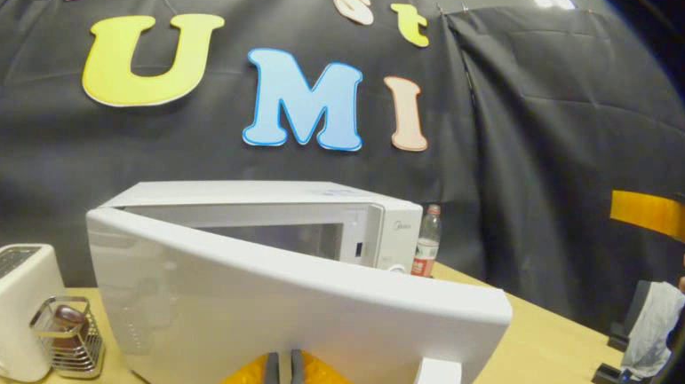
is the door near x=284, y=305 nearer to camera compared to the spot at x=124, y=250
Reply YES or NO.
YES
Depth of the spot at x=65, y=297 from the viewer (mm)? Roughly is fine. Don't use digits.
Two hundred fifty-one millimetres
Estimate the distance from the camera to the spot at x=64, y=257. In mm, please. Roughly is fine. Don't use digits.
Three hundred eighty-two millimetres
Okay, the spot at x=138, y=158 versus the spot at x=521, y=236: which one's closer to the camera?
The spot at x=138, y=158
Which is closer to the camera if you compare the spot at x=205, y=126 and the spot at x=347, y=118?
The spot at x=205, y=126
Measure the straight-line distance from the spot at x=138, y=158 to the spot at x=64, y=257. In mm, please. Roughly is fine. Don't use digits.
Three hundred eighteen millimetres
